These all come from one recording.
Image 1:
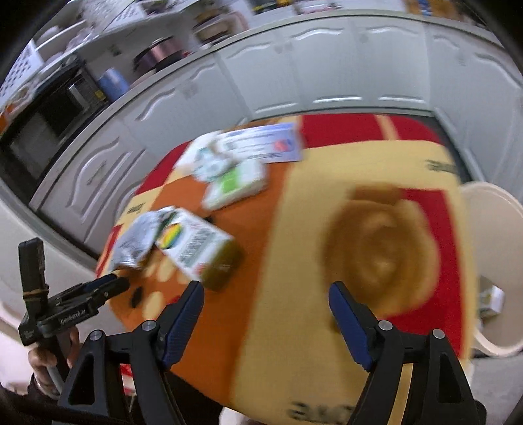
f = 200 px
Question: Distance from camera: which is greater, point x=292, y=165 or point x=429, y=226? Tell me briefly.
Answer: Point x=292, y=165 is the more distant one.

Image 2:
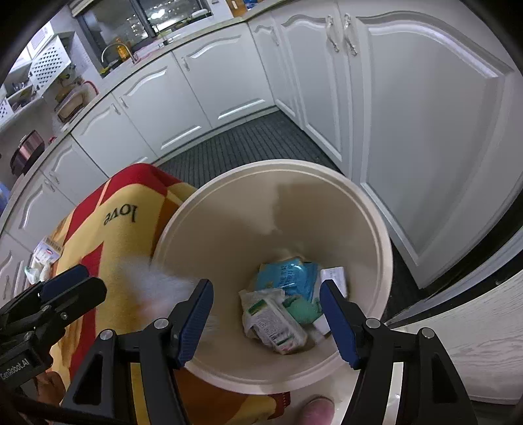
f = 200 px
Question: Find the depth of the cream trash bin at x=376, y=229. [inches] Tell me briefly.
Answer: The depth is 6.9 inches.

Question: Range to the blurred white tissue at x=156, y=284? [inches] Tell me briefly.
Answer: The camera is 7.9 inches from the blurred white tissue at x=156, y=284.

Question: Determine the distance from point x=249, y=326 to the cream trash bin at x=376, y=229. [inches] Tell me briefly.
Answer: approx 11.2 inches

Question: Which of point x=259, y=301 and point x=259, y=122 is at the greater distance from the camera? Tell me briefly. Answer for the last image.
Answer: Point x=259, y=122 is more distant.

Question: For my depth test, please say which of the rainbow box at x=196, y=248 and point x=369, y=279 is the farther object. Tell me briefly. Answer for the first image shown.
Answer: The rainbow box at x=196, y=248 is further.

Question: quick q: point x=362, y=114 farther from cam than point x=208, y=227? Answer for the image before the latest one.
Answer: Yep.

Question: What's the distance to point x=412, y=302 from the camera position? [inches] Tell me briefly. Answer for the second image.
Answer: 17.7 inches or so.

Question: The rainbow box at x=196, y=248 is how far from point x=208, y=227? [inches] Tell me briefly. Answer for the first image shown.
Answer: Approximately 0.9 inches.

